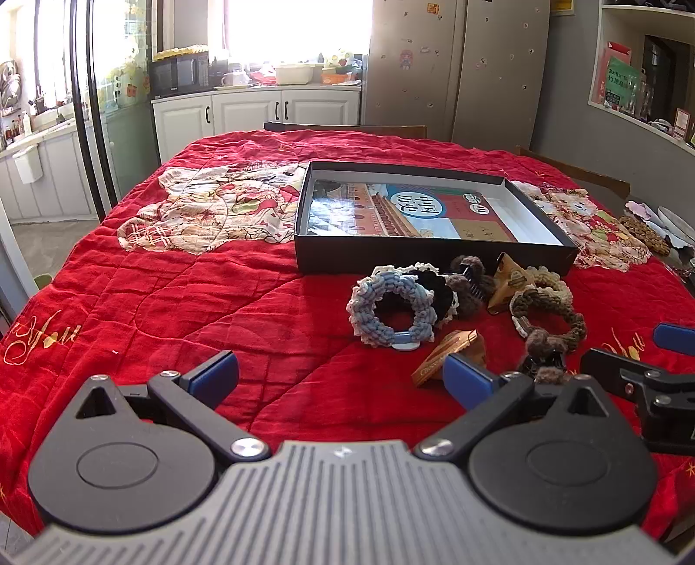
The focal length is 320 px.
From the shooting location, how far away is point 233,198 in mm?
437

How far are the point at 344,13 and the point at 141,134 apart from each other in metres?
1.641

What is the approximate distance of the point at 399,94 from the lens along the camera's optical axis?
1351 mm

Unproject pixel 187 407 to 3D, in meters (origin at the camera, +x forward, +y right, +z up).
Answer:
(0.074, -0.042, -0.035)

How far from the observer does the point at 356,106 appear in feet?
5.605

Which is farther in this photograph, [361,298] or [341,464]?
[361,298]

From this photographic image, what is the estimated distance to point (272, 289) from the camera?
29.1 cm

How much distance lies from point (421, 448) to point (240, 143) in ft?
2.339

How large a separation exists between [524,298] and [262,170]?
44.7cm

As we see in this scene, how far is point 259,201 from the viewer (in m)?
0.426

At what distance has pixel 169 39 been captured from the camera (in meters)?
1.620

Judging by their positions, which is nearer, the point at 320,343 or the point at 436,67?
the point at 320,343

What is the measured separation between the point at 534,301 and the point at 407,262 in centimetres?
12.7

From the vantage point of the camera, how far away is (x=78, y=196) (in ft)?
5.796

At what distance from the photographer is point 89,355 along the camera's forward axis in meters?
0.203

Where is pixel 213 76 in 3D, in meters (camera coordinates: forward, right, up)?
(1.648, -0.828, 1.267)

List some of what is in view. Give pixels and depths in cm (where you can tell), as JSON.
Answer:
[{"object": "blue crocheted scrunchie", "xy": [391, 313], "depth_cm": 27.0}, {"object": "red quilt", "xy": [174, 296], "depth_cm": 27.6}, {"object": "shallow black box", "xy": [435, 257]}]

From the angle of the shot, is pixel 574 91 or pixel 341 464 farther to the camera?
pixel 574 91
